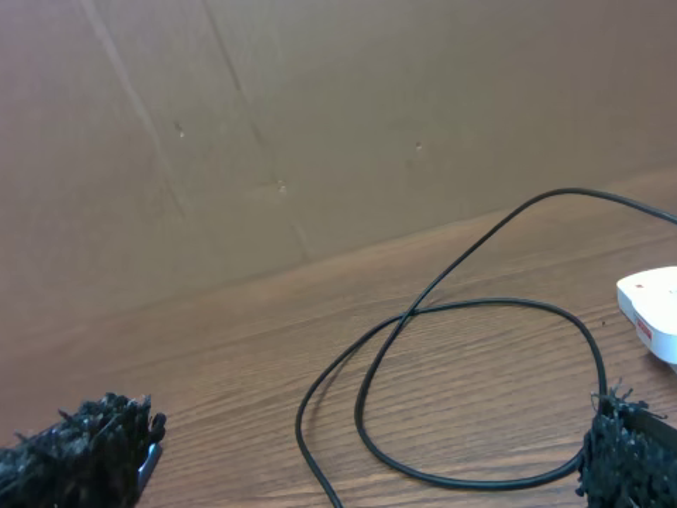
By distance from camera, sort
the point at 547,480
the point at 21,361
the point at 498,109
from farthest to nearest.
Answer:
the point at 21,361, the point at 498,109, the point at 547,480

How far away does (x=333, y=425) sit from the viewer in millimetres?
364

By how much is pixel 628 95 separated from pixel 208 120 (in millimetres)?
529

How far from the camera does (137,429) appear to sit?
0.307 feet

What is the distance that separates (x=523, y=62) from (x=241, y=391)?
1.598ft

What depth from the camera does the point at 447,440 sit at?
1.023 feet

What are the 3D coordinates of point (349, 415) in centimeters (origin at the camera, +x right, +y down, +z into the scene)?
(0.9, 13.0, 36.8)

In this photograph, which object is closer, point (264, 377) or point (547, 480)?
point (547, 480)

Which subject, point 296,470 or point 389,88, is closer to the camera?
point 296,470

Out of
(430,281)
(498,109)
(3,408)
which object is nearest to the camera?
(430,281)

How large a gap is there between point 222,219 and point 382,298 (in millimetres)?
283

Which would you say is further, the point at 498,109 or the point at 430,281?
the point at 498,109

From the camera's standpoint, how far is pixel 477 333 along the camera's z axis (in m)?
0.398

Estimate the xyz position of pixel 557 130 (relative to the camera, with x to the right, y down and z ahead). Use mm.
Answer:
(278, -156, 557)

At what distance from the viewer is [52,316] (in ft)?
2.545

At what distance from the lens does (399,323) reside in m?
0.449

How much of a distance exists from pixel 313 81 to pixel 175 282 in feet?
1.214

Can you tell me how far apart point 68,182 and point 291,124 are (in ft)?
1.098

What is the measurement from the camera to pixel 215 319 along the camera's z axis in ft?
2.015

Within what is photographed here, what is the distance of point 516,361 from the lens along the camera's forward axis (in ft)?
1.154

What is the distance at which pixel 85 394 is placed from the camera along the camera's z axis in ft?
1.830

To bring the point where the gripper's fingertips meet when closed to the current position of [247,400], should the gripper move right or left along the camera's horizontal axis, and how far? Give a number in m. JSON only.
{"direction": "left", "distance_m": 0.091}

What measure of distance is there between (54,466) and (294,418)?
0.337 m

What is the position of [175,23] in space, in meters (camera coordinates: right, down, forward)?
(-0.196, -0.280, 0.565)

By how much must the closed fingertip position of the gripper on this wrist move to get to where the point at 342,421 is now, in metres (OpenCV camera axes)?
(-0.003, 0.099, 0.271)

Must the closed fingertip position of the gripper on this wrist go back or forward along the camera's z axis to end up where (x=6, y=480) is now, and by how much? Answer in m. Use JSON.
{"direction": "back", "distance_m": 0.032}

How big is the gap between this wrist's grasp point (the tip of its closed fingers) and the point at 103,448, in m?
0.049
